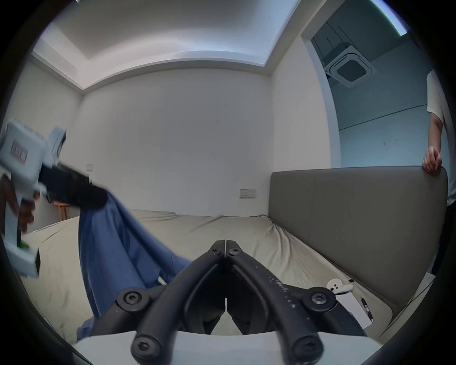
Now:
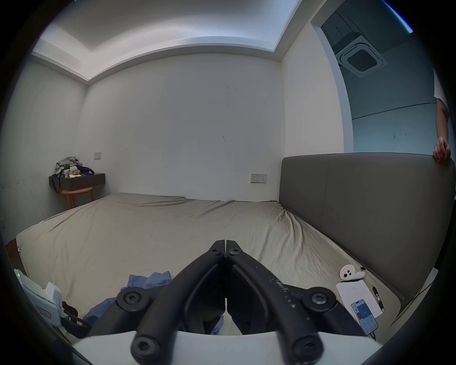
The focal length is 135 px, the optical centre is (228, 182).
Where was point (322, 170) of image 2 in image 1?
[309, 185]
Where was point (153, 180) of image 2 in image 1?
[144, 195]
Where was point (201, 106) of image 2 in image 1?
[192, 121]
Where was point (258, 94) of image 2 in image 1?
[248, 110]
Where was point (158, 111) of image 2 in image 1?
[149, 126]
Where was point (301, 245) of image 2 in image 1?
[288, 260]
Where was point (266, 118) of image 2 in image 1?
[255, 134]
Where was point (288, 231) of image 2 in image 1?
[276, 247]
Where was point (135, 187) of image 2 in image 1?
[126, 201]
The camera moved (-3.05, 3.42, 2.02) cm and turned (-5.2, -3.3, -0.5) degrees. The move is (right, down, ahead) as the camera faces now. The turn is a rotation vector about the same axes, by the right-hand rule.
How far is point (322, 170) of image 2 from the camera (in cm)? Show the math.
Same point in image 1: (309, 185)
Lens distortion: too large to triangulate
Depth ≈ 71.3 cm
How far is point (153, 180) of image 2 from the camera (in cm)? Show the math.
Same point in image 1: (144, 195)
Lens distortion: too large to triangulate
Depth ≈ 138.6 cm
